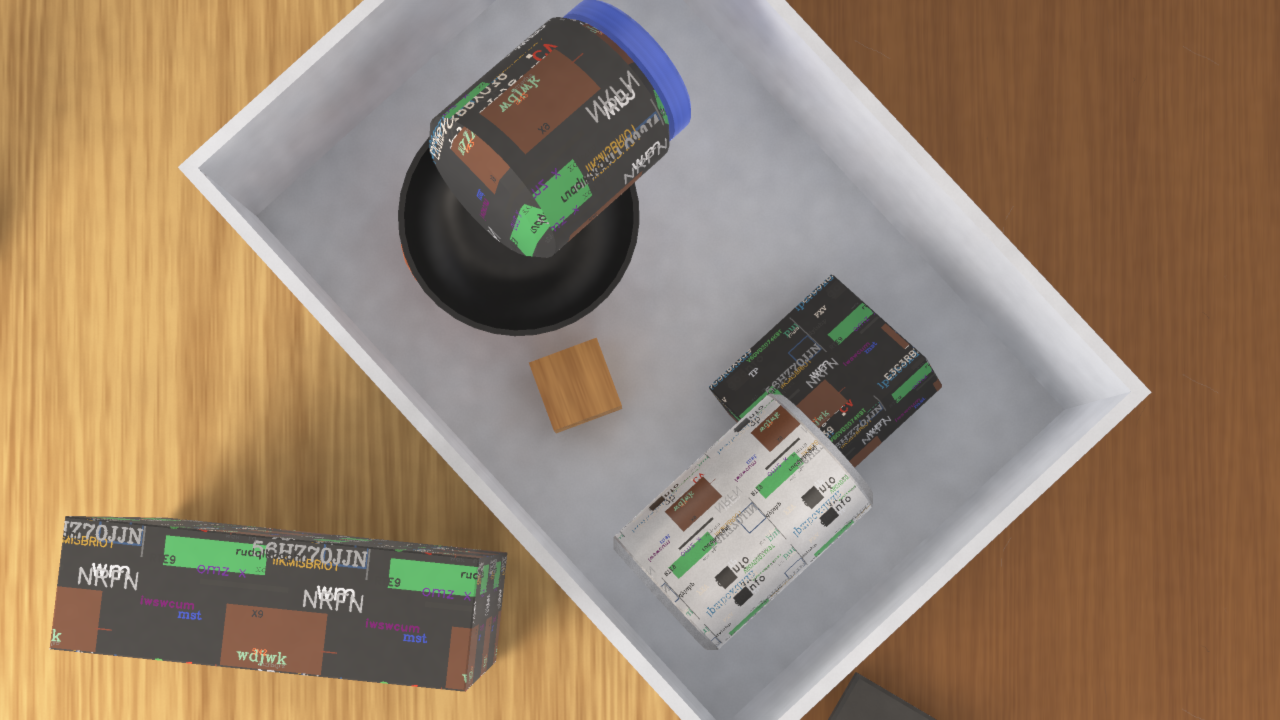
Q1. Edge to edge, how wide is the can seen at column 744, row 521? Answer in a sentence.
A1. I'd say 7.2 cm.

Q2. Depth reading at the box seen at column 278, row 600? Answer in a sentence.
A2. The box seen at column 278, row 600 sits about 100.8 cm away.

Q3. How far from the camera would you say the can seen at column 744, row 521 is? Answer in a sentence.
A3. It's roughly 109.0 cm from the lens.

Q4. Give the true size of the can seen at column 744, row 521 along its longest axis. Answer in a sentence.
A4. It comes to about 11.0 cm.

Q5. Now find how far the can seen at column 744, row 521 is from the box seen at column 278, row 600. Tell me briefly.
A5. Around 22.3 cm.

